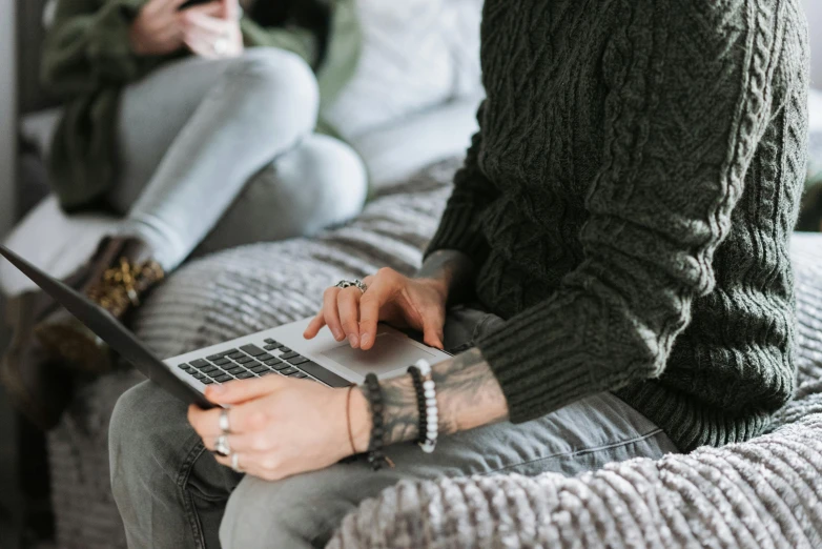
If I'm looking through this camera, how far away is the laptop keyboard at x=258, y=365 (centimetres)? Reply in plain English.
The estimated depth of the laptop keyboard at x=258, y=365 from the camera is 119.9 centimetres.
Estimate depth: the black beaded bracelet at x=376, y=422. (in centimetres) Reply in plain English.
The distance between the lens and the black beaded bracelet at x=376, y=422 is 104.1 centimetres.
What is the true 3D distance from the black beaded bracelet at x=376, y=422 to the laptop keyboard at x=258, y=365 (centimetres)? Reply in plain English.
A string stretched from the black beaded bracelet at x=376, y=422 to the laptop keyboard at x=258, y=365 would measure 19.7 centimetres.
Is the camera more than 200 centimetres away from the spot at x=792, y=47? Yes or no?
No
